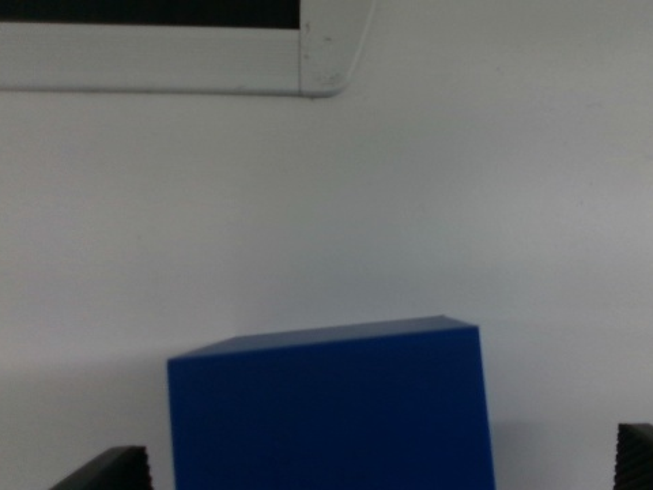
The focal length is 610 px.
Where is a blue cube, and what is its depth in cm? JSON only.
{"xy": [331, 406], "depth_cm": 11.4}
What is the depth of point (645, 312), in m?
0.15
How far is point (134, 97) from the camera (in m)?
0.15
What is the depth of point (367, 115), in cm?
14.9
